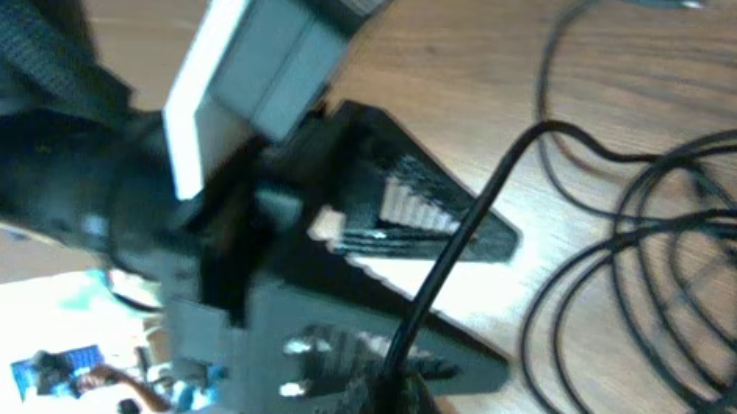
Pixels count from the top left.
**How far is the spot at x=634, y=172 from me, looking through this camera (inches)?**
10.7 inches.

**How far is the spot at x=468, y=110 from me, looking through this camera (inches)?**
15.0 inches.

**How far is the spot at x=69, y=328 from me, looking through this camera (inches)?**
93.8 inches.

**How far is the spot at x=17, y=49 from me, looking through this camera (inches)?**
6.0 inches.

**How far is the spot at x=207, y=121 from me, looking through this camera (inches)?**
5.8 inches.

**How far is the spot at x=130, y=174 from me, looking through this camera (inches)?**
6.6 inches.

